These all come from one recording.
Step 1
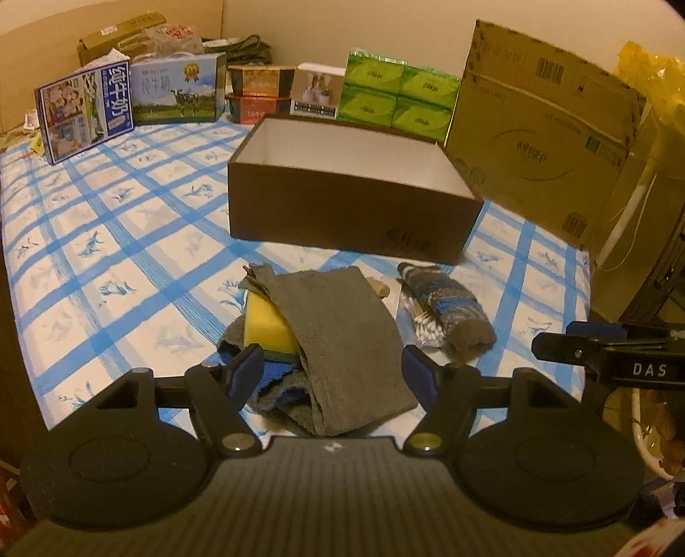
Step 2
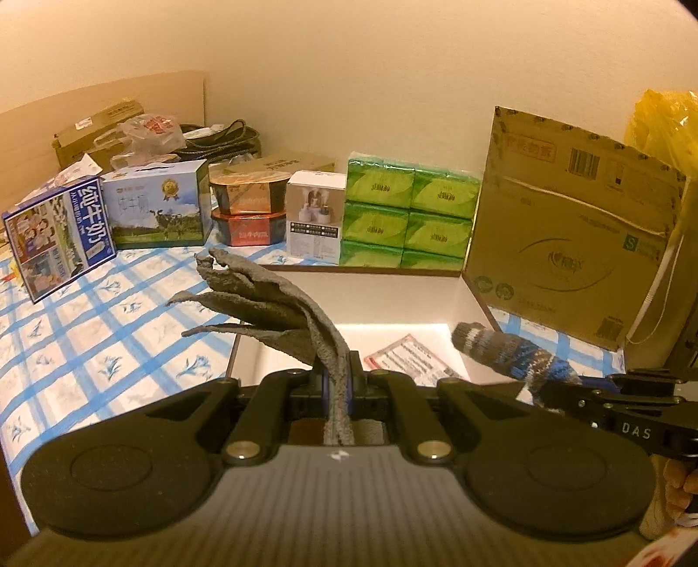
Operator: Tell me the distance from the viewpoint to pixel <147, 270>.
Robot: 67.0 cm.
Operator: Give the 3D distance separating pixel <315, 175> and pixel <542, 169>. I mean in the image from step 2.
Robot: 47.9 cm.
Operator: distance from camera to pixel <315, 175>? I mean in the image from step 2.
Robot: 71.4 cm.
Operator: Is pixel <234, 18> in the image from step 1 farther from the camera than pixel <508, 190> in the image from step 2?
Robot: Yes.
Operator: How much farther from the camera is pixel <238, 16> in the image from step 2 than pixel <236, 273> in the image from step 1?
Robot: 79.7 cm.
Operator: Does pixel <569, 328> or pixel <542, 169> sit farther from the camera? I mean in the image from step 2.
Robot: Pixel <569, 328>.
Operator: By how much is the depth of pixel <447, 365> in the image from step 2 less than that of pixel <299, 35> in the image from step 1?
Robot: 74.0 cm.
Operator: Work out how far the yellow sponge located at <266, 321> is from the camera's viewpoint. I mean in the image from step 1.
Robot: 25.1 cm.
